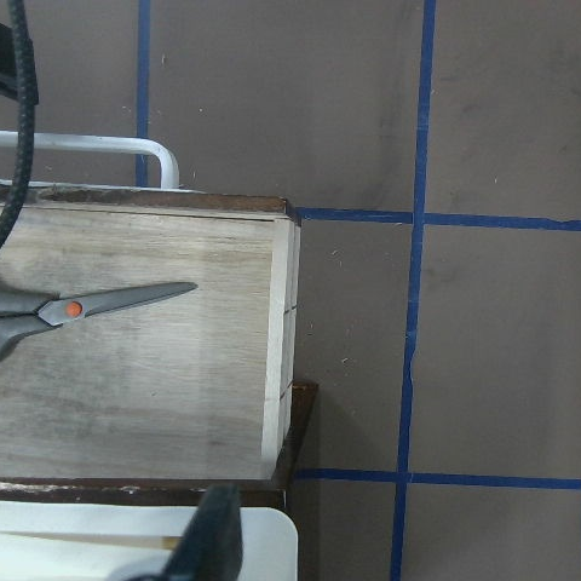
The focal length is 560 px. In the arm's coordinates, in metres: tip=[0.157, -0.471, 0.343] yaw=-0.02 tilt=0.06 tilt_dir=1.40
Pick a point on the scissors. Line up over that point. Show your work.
Scissors: at (12, 315)
Going straight down, the gripper lands at: (379, 339)
Gap right in the image ~ -0.247 m
Gap up in the image ~ 0.039 m
Image right, in the arm's axes = (cos(yaw), sin(yaw)) = (cos(-0.02), sin(-0.02)) = (1.000, -0.020)
Image up, in the arm's axes = (-sin(yaw), cos(yaw)) = (0.020, 1.000)
Move = gap right * image right + gap up * image up = -0.247 * (1.000, -0.020) + 0.039 * (0.020, 1.000) = (-0.246, 0.044) m
Goal = tip + move = (0.157, -0.471) + (-0.246, 0.044) = (-0.089, -0.427) m
Length of the move = sqrt((-0.246)**2 + 0.044**2) = 0.250 m
Lined up before the move (within 0.02 m)? 0.250 >= 0.02, so no
